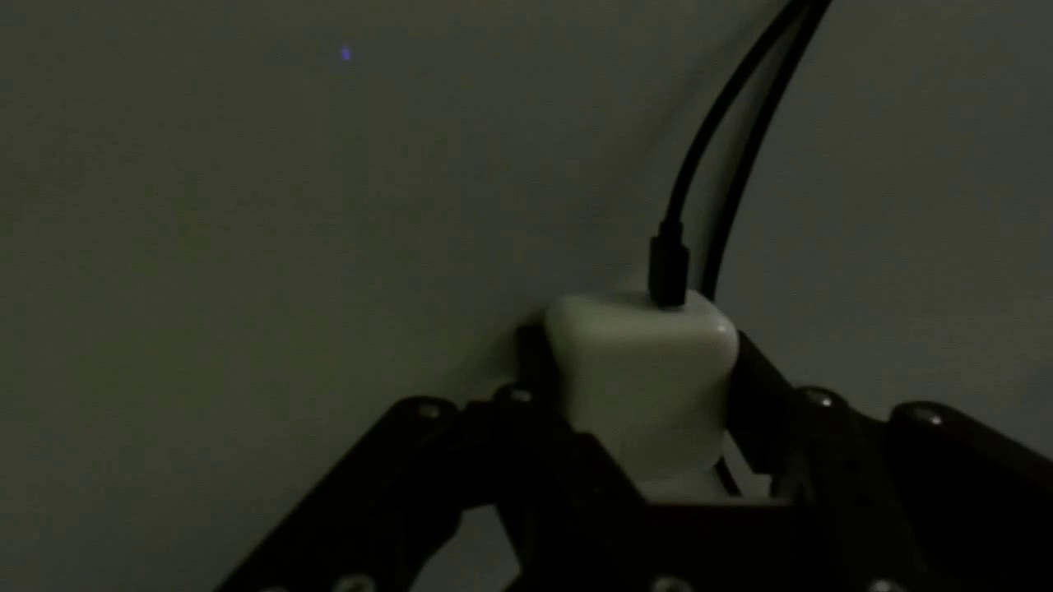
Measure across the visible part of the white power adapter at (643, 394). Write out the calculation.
True size ≈ 3.9 cm
Opposite edges: (562, 397), (725, 391)
Size in the image = √((725 - 562)² + (397 - 391)²) = 163 px
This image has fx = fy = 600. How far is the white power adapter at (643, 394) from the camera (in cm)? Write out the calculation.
Distance from the camera = focal length × true size / size in the image = 600 × 3.9 / 163 = 14.4 cm
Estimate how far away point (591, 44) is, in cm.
14.2
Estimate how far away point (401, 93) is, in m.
0.140
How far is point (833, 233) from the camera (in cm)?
16.8
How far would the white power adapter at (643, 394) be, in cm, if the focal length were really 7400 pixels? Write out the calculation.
Distance from the camera = focal length × true size / size in the image = 7400 × 3.9 / 163 = 177.1 cm
